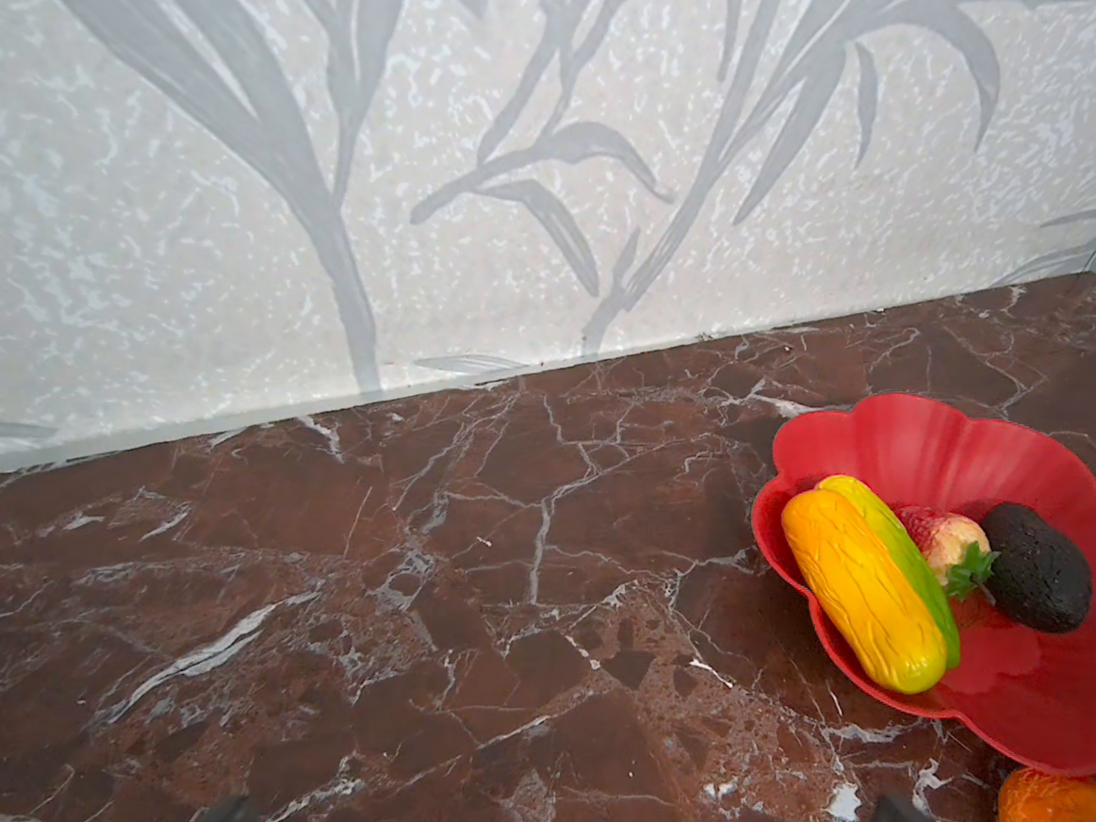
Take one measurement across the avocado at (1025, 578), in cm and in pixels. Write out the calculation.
Physical span ~ 5.9 cm
Edge pixels: (1000, 610), (1061, 533)
Apparent span = sqrt((1061 - 1000)**2 + (610 - 533)**2) = 98 px
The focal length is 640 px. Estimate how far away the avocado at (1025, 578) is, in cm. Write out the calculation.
Depth = focal length * physical span / apparent span = 640 * 5.9 / 98 = 38.5 cm
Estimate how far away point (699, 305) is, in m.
0.609
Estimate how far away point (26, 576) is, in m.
0.414
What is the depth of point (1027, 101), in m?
0.566
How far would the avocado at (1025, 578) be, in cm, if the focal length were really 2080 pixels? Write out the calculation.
Depth = focal length * physical span / apparent span = 2080 * 5.9 / 98 = 125.2 cm
